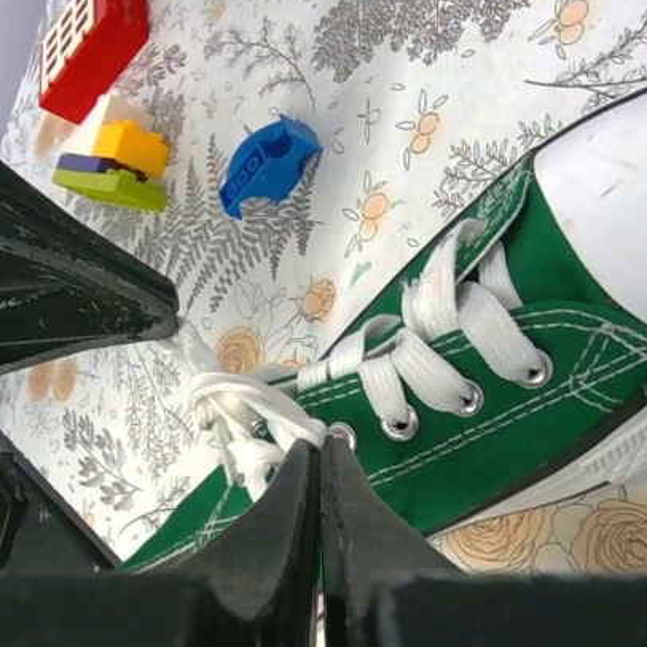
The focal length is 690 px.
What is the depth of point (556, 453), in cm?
16.7
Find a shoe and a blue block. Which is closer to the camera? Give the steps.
Shoe: at (607, 305), depth ≈ 15.3 cm
Blue block: at (270, 161), depth ≈ 29.8 cm
Depths: 15.3 < 29.8
Answer: shoe
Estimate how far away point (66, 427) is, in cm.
42.7
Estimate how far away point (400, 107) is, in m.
0.28
